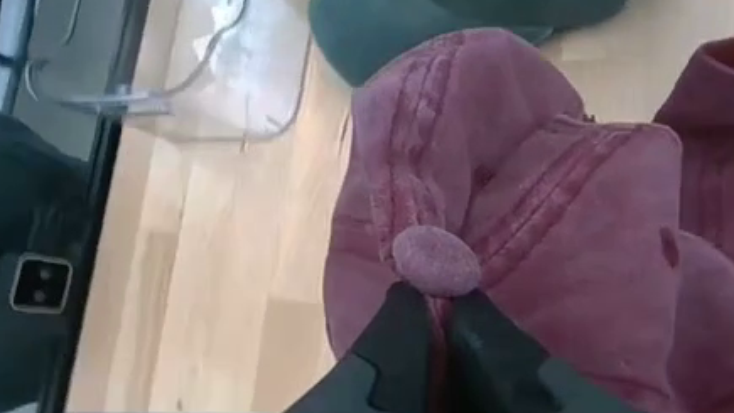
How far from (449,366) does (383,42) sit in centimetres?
31.7

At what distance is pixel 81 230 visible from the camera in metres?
0.490

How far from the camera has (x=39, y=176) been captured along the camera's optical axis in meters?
0.491

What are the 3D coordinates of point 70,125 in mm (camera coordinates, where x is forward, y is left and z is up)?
(535, 285, 77)

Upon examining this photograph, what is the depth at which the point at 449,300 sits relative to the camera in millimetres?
98

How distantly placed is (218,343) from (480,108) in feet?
1.060

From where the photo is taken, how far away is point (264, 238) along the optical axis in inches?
16.27

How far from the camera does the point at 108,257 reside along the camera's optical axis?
47.5 cm

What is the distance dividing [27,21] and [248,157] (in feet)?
8.173

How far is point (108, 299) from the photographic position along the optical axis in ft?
1.514

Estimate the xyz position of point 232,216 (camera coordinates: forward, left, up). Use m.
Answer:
(0.431, 0.105, -0.008)

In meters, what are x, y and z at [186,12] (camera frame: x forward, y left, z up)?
(0.515, 0.165, 0.177)

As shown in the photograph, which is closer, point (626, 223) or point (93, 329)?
point (626, 223)

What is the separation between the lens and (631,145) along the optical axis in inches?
5.47

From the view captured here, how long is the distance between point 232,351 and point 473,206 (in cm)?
30.8

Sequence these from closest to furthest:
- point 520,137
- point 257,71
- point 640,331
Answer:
point 640,331
point 520,137
point 257,71

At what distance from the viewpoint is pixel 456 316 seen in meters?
0.090

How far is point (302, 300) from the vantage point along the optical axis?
1.265ft

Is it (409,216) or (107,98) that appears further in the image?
(107,98)

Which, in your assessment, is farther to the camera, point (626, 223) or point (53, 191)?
point (53, 191)

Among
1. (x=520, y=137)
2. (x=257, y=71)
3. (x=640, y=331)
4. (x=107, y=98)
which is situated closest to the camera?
(x=640, y=331)

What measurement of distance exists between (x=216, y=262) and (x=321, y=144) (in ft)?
0.398

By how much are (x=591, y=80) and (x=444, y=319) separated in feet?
0.970
